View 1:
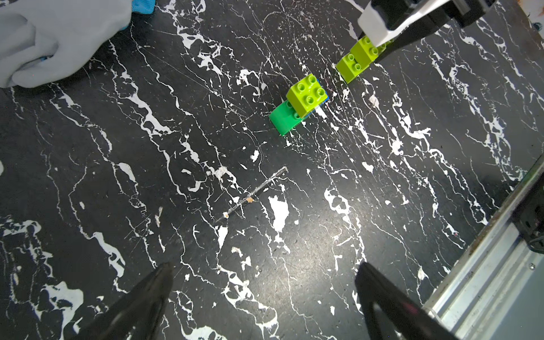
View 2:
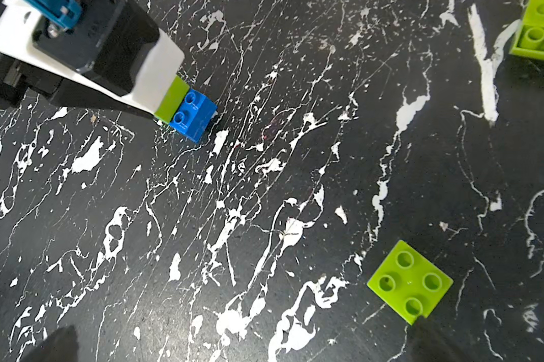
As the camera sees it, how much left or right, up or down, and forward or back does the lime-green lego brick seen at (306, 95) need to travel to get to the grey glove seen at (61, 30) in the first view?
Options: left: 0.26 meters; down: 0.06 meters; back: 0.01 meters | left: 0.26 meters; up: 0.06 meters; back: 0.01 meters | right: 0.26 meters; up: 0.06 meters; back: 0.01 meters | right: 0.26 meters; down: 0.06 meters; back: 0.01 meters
left: 0.26 meters; up: 0.06 meters; back: 0.01 meters

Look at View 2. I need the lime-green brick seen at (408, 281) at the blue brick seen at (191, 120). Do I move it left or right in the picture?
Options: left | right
left

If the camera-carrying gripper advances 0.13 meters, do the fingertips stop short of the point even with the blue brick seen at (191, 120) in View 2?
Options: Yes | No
Yes

